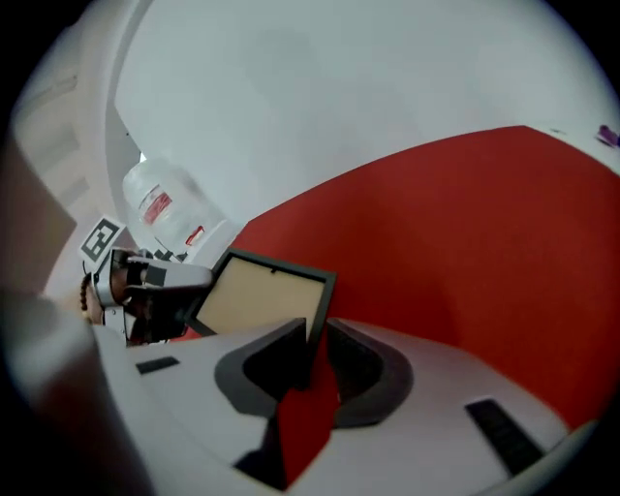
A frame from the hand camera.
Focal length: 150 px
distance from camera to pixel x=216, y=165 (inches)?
20.6 inches
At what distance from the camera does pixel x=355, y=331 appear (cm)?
8.1 centimetres
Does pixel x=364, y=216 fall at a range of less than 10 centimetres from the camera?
no
